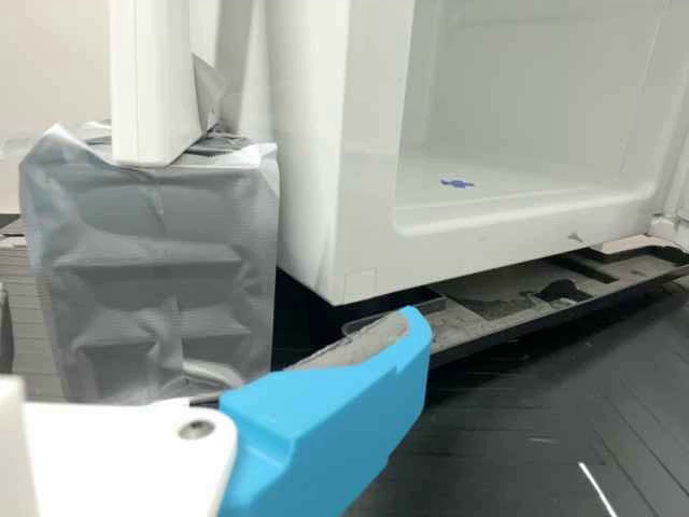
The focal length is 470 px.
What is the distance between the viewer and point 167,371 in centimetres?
21.4

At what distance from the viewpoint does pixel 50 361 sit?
0.825 feet

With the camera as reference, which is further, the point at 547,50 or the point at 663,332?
the point at 547,50

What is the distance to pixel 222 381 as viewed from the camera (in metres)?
0.22

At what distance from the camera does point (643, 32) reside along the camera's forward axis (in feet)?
1.20

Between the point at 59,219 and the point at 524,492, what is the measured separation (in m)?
0.21

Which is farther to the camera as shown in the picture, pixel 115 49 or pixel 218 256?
pixel 218 256

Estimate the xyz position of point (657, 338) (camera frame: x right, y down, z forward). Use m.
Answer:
(0.193, 0.051, 0.297)

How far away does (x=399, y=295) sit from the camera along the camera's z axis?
0.27 metres

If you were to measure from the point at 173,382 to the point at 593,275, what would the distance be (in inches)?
11.14

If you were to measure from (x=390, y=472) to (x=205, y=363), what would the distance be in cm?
9.5

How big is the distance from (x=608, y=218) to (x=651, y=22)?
0.16 m

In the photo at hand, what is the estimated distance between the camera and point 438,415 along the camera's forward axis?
0.727 feet

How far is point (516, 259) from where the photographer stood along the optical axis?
30.1 cm

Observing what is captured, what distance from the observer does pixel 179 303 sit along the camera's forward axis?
0.669 feet

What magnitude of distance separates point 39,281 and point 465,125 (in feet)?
1.44

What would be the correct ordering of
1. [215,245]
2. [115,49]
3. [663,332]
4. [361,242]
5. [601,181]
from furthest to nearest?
[601,181]
[663,332]
[361,242]
[215,245]
[115,49]

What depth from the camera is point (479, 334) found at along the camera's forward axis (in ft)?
0.77

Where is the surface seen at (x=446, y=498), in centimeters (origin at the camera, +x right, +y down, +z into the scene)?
(3.7, 9.1, 17.9)

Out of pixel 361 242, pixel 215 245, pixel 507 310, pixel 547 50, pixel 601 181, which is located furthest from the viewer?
pixel 547 50

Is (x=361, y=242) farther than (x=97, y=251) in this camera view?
Yes

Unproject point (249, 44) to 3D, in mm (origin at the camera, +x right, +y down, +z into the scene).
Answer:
(-53, -115, 256)

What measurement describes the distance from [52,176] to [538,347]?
260 millimetres
